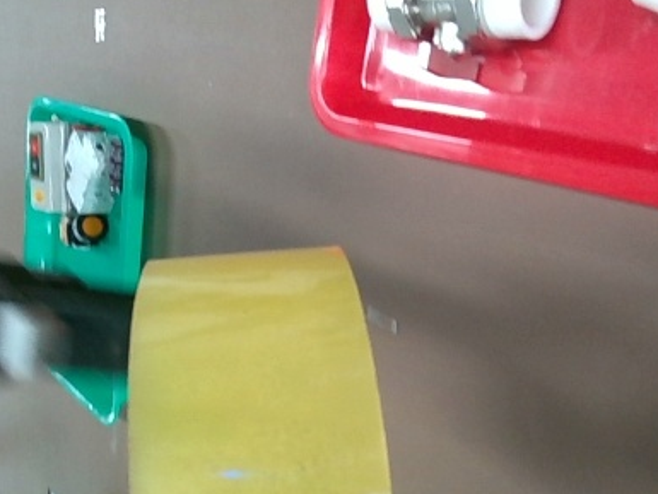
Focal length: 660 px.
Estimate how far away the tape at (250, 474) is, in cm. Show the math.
Actual span ≈ 4.8 cm
Edges: (131, 484), (387, 463)
Apparent span = √((387 − 131)² + (484 − 463)²) = 257 px
Distance = focal length × actual span / apparent span = 660 × 4.8 / 257 = 12.3 cm
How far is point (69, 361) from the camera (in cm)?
24.6
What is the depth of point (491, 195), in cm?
38.5
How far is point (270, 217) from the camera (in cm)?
53.1
